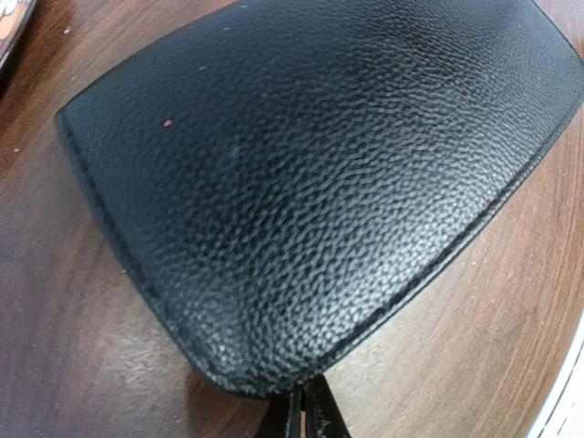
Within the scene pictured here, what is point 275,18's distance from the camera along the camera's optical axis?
0.096 m

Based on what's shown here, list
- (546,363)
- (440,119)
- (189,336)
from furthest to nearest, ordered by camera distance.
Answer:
(546,363) → (440,119) → (189,336)

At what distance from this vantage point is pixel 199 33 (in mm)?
94

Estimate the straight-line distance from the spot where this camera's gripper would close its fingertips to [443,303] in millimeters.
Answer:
63

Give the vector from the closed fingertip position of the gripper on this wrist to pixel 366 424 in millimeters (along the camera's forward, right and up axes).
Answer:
(9, 25, -25)

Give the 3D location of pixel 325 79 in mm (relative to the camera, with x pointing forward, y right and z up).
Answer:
(93, 8, 49)

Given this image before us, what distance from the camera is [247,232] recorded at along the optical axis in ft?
0.273

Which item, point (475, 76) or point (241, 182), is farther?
point (475, 76)

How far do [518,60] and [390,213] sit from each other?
120 mm

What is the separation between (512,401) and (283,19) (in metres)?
0.210

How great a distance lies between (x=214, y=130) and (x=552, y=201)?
0.171 m

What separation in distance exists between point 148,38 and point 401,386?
0.552 ft

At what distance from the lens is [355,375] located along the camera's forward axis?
0.102 m

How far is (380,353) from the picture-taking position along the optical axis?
0.104 meters

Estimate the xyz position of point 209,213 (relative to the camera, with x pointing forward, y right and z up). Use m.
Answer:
(0.083, -0.025, 0.004)

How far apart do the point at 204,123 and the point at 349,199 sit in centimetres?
5.0

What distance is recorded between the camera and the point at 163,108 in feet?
0.285

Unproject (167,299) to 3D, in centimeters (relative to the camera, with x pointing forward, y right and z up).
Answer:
(7.9, -3.7, -2.0)

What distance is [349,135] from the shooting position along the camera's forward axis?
92 mm

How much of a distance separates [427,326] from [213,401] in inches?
3.31

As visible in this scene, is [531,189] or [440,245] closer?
[440,245]

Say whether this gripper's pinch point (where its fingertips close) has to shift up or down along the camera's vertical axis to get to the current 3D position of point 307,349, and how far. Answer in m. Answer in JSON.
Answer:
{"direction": "up", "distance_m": 0.020}

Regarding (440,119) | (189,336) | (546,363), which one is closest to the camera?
(189,336)

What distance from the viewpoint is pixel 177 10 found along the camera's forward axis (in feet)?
0.316

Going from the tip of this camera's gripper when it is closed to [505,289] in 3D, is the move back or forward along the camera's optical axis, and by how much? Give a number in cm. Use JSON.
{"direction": "forward", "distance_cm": 2.6}

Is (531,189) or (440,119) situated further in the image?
(531,189)

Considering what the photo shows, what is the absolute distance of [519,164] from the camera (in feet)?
0.343
